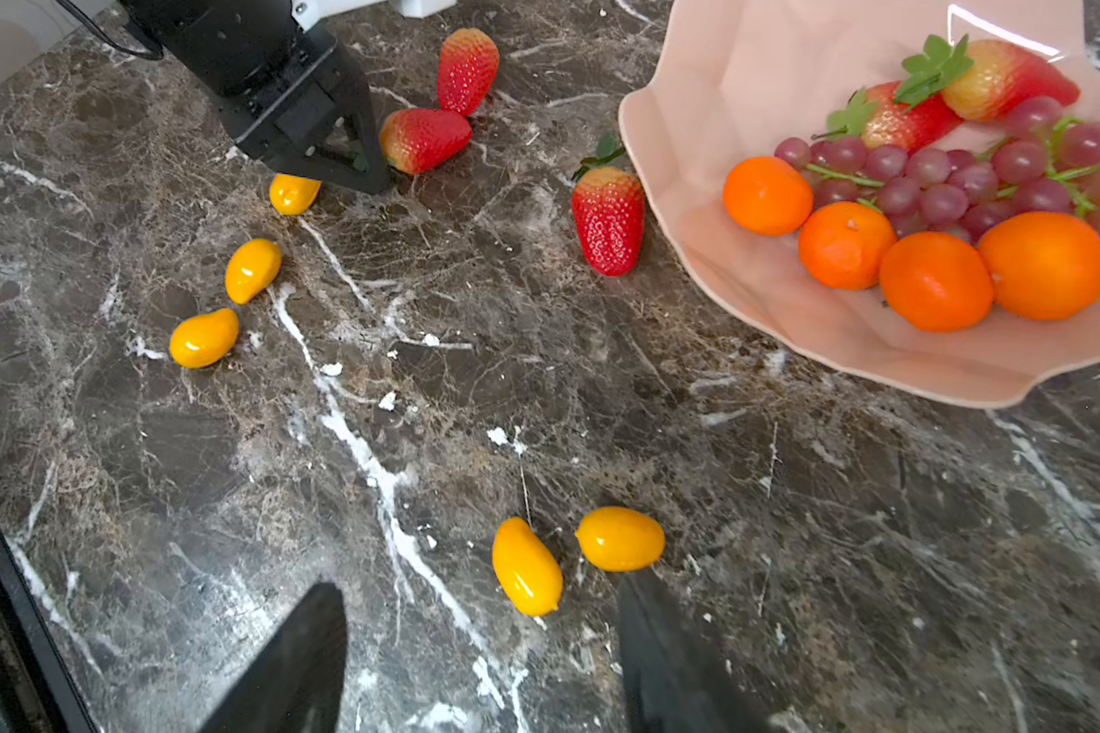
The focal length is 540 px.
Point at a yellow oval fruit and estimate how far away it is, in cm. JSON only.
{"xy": [528, 571], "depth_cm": 23.3}
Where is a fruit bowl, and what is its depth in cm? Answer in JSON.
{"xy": [767, 55], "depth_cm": 31.7}
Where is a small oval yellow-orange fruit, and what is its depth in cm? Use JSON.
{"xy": [206, 333], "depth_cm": 30.2}
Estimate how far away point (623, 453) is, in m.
0.267
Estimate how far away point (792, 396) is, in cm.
26.8
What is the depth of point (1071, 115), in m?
0.240
